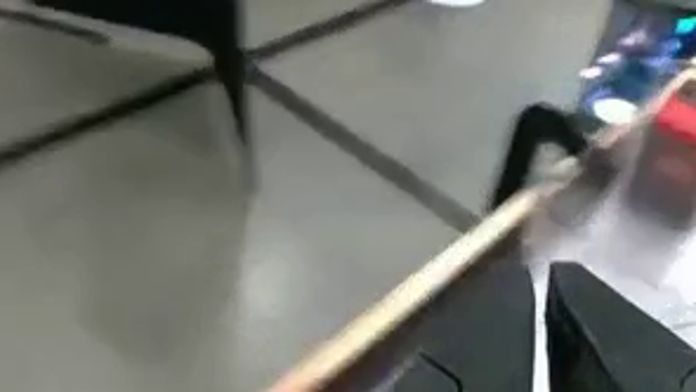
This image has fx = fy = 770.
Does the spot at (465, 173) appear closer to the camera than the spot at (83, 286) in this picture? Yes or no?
no
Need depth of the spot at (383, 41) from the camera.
7.9 ft, roughly.
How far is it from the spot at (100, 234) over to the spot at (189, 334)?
Around 1.1 ft.
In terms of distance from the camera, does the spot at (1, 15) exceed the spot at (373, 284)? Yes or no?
yes
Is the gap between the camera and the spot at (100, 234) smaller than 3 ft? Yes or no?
no
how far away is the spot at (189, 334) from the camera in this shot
5.1 ft from the camera.
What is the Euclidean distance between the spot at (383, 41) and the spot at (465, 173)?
~2.1 ft
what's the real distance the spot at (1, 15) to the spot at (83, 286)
Looks like 3.5 ft.
